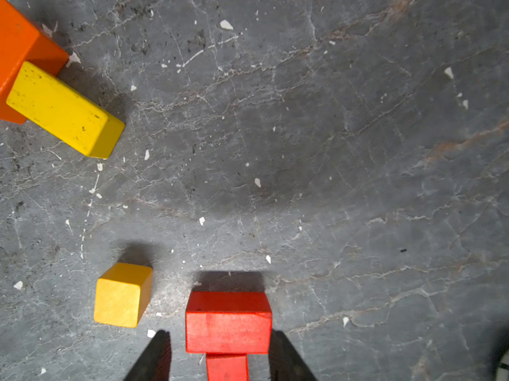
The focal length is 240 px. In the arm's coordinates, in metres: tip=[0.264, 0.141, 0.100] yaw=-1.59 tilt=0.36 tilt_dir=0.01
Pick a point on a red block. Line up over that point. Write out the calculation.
Red block: pixel (229, 319)
Going straight down, the gripper lands at: (228, 262)
Gap right in the picture ≈ 0.001 m
Gap up in the picture ≈ -0.028 m
Picture right, in the arm's axes = (cos(yaw), sin(yaw)) = (cos(-1.59), sin(-1.59)) = (-0.019, -1.000)
Picture up, in the arm's axes = (-sin(yaw), cos(yaw)) = (1.000, -0.019)
Move = gap right · picture right + gap up · picture up = 0.001 · (-0.019, -1.000) + (-0.028) · (1.000, -0.019) = (-0.028, 0.000) m
New position = tip + move = (0.264, 0.141) + (-0.028, 0.000) = (0.236, 0.141) m
Distance to move = √((-0.028)² + 0.000²) = 0.028 m
Lined up already (within 0.02 m)? 0.028 ≥ 0.02, so no
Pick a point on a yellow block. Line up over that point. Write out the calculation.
Yellow block: pixel (42, 98)
Going straight down, the gripper lands at: (228, 262)
Gap right in the picture ≈ -0.114 m
Gap up in the picture ≈ 0.105 m
Picture right, in the arm's axes = (cos(yaw), sin(yaw)) = (cos(-1.59), sin(-1.59)) = (-0.019, -1.000)
Picture up, in the arm's axes = (-sin(yaw), cos(yaw)) = (1.000, -0.019)
Move = gap right · picture right + gap up · picture up = -0.114 · (-0.019, -1.000) + 0.105 · (1.000, -0.019) = (0.107, 0.112) m
New position = tip + move = (0.264, 0.141) + (0.107, 0.112) = (0.371, 0.253) m
Distance to move = √(0.107² + 0.112²) = 0.155 m
Lined up already (within 0.02 m)? 0.155 ≥ 0.02, so no
